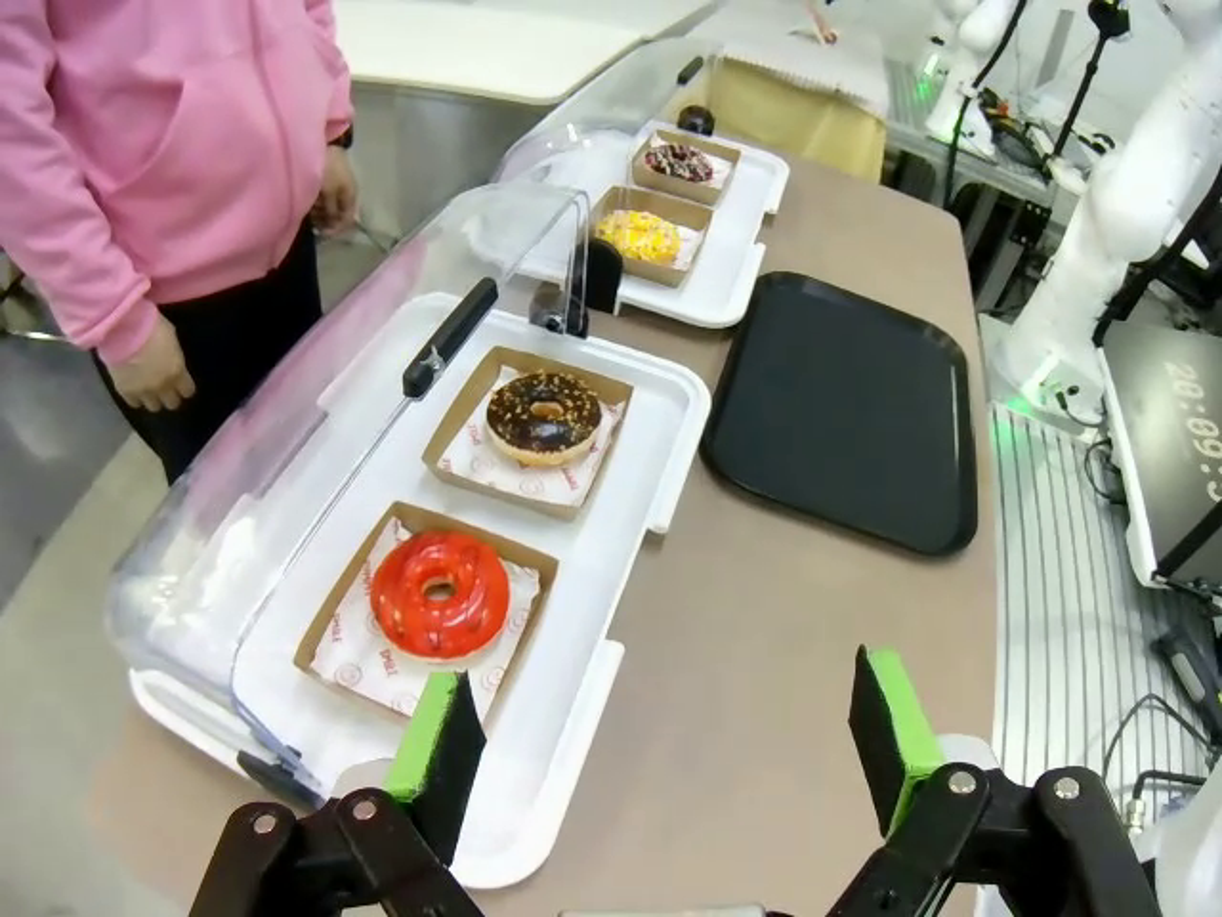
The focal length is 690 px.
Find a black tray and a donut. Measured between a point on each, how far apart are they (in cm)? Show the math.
Black tray: pixel (842, 415), depth ~ 64.8 cm
Donut: pixel (440, 591), depth ~ 45.4 cm
Gap in the image plane ~ 36.7 cm
Depth gap = 64.8 - 45.4 = 19.4 cm
Distance = sqrt(gap in the image plane**2 + depth gap**2) = sqrt(36.7**2 + 19.4**2) = 41.5 cm
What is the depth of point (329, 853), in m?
0.088
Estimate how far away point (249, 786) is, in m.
0.365
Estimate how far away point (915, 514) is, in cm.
58.2
